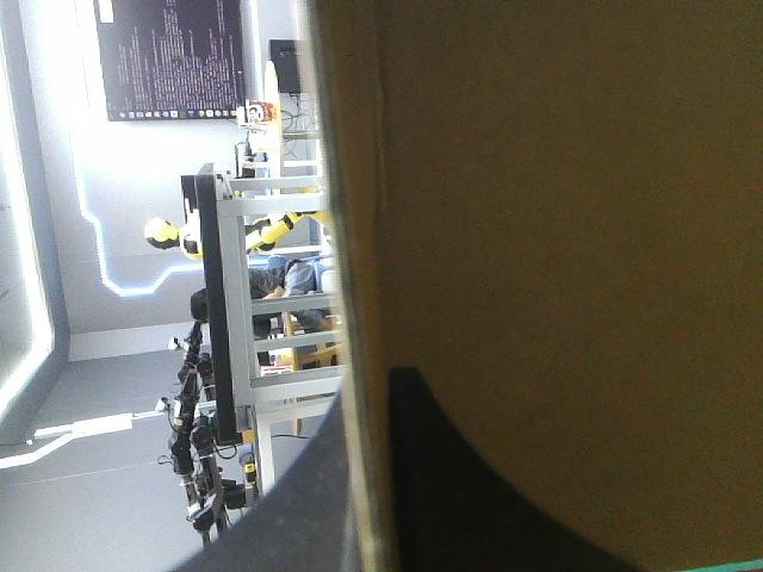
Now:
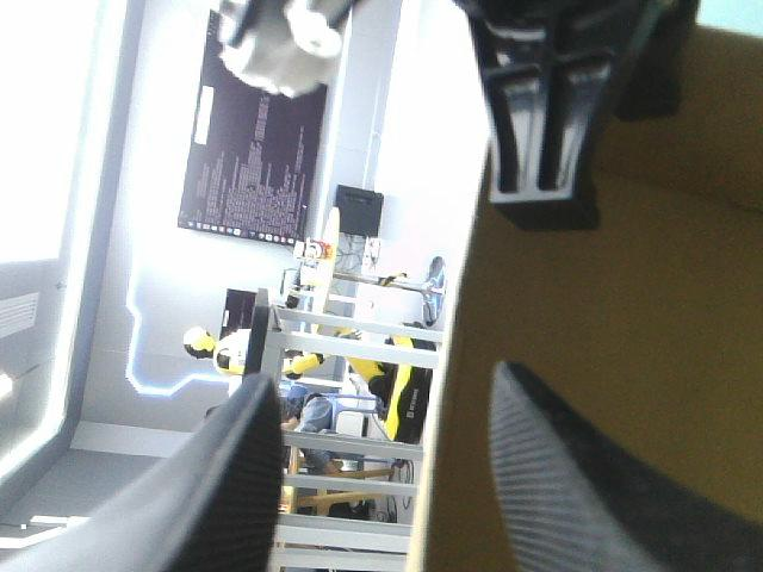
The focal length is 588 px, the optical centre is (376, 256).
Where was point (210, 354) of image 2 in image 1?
[176, 242]
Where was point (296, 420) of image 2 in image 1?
[281, 288]
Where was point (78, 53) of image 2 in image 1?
out of view
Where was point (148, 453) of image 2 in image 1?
[147, 349]
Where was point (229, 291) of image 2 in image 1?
[182, 178]
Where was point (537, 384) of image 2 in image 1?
on the gripper
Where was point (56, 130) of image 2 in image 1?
out of view
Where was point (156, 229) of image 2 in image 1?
[87, 127]
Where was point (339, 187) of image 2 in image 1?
[271, 43]
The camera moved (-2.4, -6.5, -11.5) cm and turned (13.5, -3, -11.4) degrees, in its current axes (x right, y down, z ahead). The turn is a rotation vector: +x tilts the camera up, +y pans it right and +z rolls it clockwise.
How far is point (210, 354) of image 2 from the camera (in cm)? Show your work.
In image 1: (176, 242)
Lens distortion: small
With the camera's turn undone = (176, 242) rotated by (-13.5, 3, 11.4) degrees = (200, 344)
Shift in x = 200 - 210 = -10 px
Pixels from centre = 200 - 376 = -176 px
Depth = (focal length · move right - pixels from centre · move ahead) / shift = (588 · (-2.4) - (-176) · (-11.5)) / (-10) = (-1411.2 - 2024) / (-10) = -3435.2 / (-10) = 343.5 cm
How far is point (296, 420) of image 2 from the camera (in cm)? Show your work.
In image 1: (281, 288)
Lens distortion: small
With the camera's turn undone = (281, 288) rotated by (-13.5, 3, 11.4) degrees = (291, 412)
Shift in y = 412 - 420 = -8 px, too small to triangulate
Depth ≈ 457.2 cm
